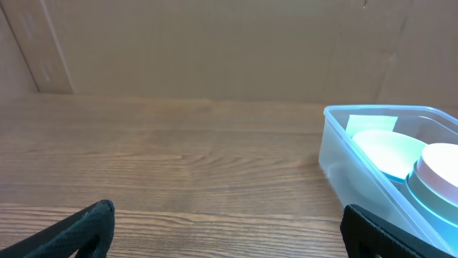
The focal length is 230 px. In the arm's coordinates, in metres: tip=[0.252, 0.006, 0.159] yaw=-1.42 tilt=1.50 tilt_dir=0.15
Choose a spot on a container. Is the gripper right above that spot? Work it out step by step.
Container: pixel (336, 155)
Going straight down, the gripper lands: below the image
Offset right in the image ~ 0.152 m
Offset up in the image ~ 0.196 m
Image right, in the arm's axes = (cos(yaw), sin(yaw)) = (cos(-1.42), sin(-1.42)) = (0.150, -0.989)
Image up, in the arm's axes = (-sin(yaw), cos(yaw)) = (0.989, 0.150)
Move = offset right * image right + offset up * image up = 0.152 * (0.150, -0.989) + 0.196 * (0.989, 0.150) = (0.217, -0.121) m
Target = tip + move = (0.252, 0.006) + (0.217, -0.121) = (0.469, -0.115) m
Length of the move = sqrt(0.217**2 + (-0.121)**2) = 0.248 m
Lined up (within 0.02 m)? 0.248 >= 0.02, so no
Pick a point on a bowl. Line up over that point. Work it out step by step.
Bowl: pixel (387, 150)
Going straight down, the gripper lands: below the image
Offset right in the image ~ 0.250 m
Offset up in the image ~ 0.231 m
Image right, in the arm's axes = (cos(yaw), sin(yaw)) = (cos(-1.42), sin(-1.42)) = (0.150, -0.989)
Image up, in the arm's axes = (-sin(yaw), cos(yaw)) = (0.989, 0.150)
Move = offset right * image right + offset up * image up = 0.250 * (0.150, -0.989) + 0.231 * (0.989, 0.150) = (0.266, -0.213) m
Target = tip + move = (0.252, 0.006) + (0.266, -0.213) = (0.518, -0.207) m
Length of the move = sqrt(0.266**2 + (-0.213)**2) = 0.341 m
Lined up to begin with (within 0.02 m)? 0.341 >= 0.02, so no
